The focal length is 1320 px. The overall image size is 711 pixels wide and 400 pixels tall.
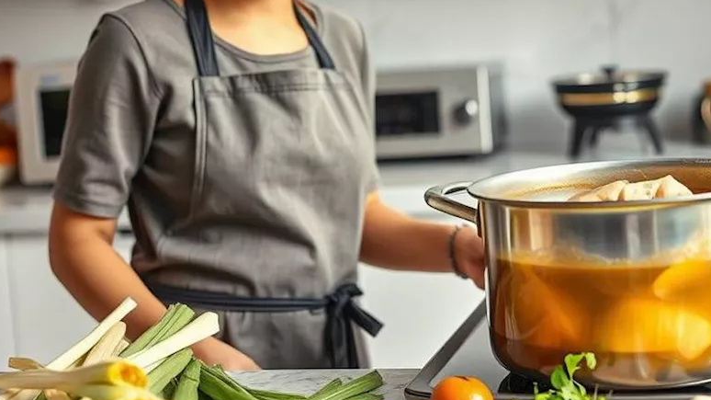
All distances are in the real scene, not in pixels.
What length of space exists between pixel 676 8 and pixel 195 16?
1.68 metres

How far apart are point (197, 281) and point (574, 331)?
71 cm

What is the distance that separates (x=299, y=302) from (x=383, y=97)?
47.9 inches

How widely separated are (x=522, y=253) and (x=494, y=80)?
1.83 meters

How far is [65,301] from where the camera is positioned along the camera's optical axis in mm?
2682

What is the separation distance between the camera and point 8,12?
3313 mm

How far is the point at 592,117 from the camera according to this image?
2670 millimetres

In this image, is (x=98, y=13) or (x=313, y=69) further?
(x=98, y=13)

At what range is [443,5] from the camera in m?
3.06

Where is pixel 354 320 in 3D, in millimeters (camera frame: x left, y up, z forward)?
(1, -150, 1649)

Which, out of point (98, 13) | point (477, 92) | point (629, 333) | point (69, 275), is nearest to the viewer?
point (629, 333)

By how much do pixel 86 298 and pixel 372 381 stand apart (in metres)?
0.52

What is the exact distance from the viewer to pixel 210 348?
1374 millimetres

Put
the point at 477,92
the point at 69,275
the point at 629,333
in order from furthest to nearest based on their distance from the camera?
the point at 477,92
the point at 69,275
the point at 629,333

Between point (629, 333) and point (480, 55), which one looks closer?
point (629, 333)

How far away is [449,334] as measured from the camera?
2526 mm

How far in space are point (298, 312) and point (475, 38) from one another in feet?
5.17

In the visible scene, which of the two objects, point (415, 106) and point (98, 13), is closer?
point (415, 106)

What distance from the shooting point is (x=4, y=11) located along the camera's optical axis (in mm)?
3320

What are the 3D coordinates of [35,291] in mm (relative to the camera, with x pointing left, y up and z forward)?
(642, -184, 2695)

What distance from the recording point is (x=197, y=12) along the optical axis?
157 centimetres

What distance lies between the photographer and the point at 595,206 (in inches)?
36.7

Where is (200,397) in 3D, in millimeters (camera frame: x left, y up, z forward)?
(116, -149, 1008)
